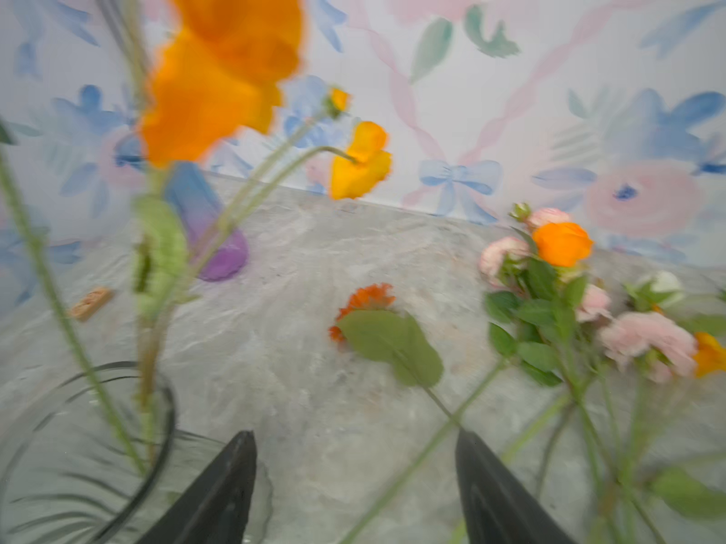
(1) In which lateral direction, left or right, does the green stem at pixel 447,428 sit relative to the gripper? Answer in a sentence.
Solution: In the photo, the green stem at pixel 447,428 is found to the right of the gripper.
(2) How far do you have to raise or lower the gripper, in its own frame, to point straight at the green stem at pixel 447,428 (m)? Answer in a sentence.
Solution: The TCP, moving up or down in gripper coordinates to center on the green stem at pixel 447,428, needs to go 0.229 metres down.
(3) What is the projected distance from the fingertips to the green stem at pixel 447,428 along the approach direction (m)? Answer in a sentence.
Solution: Ignoring sideways offset, the green stem at pixel 447,428 is ahead of the fingertips along the approach axis by 0.188 metres.
